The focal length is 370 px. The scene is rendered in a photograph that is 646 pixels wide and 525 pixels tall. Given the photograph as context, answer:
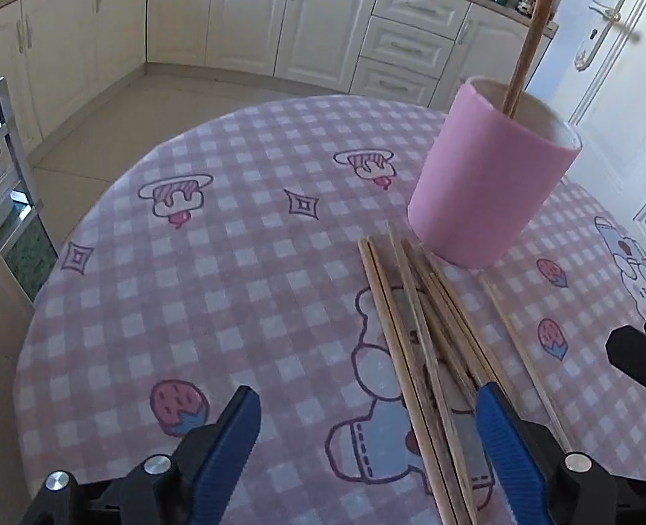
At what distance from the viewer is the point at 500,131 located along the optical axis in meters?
0.170

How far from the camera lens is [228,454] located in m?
0.085

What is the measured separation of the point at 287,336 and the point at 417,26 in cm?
171.9

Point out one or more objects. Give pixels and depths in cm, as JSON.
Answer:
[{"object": "round table", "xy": [221, 295], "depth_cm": 19.8}]

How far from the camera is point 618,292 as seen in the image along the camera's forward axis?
261mm

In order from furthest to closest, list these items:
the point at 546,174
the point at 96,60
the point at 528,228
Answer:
the point at 96,60, the point at 528,228, the point at 546,174

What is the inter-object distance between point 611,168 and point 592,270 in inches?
16.89

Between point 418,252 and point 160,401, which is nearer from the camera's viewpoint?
point 160,401

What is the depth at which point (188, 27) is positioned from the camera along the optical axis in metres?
1.603

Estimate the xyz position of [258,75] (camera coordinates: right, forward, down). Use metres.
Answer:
(-0.359, 1.788, -0.982)

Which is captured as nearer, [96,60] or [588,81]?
[588,81]

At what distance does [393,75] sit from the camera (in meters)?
1.644

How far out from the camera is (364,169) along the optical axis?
29.1 cm

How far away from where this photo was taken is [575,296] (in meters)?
0.246

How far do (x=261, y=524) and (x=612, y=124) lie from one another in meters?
0.799

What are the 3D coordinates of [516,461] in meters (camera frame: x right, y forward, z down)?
(0.047, 0.074, 0.049)

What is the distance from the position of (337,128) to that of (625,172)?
21.34 inches

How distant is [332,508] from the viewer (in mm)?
137
